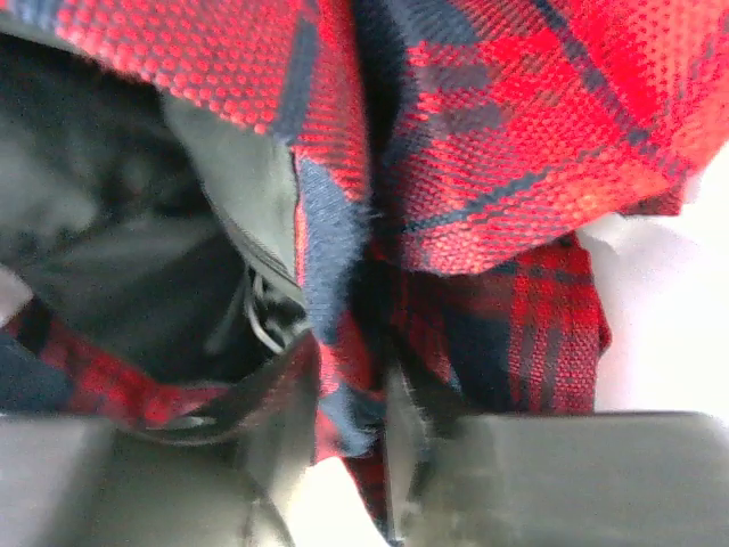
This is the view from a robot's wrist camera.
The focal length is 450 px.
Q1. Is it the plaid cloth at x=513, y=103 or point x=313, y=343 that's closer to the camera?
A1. the plaid cloth at x=513, y=103

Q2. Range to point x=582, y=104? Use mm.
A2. 79 mm

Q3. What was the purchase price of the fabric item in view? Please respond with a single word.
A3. Unknown

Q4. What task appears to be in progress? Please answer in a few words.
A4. Grasping a fabric item

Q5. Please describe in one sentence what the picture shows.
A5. A gripper is positioned at a crumpled red and dark blue plaid fabric item with a dark, smooth lining, against a white background.

